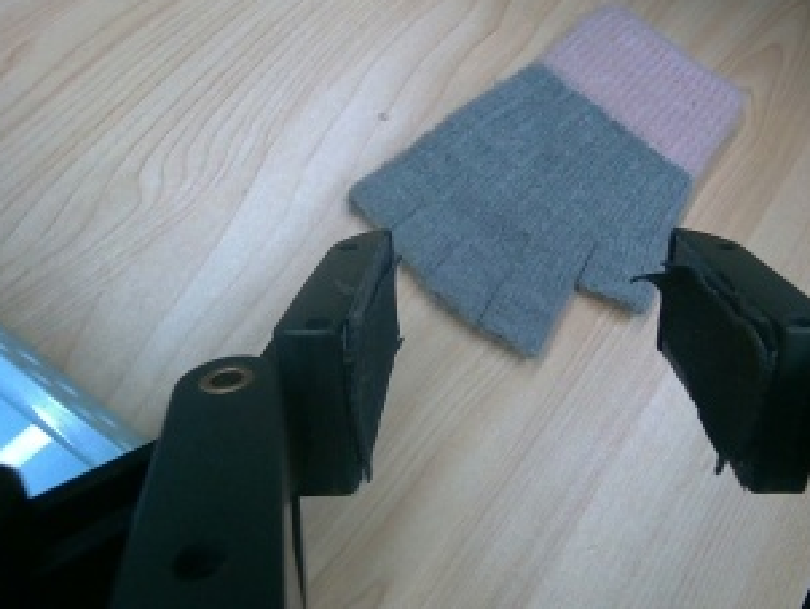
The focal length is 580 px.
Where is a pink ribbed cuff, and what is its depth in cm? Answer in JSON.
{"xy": [663, 95], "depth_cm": 26.6}
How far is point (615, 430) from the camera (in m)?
0.212
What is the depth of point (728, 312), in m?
0.086
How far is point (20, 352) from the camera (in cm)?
16.6
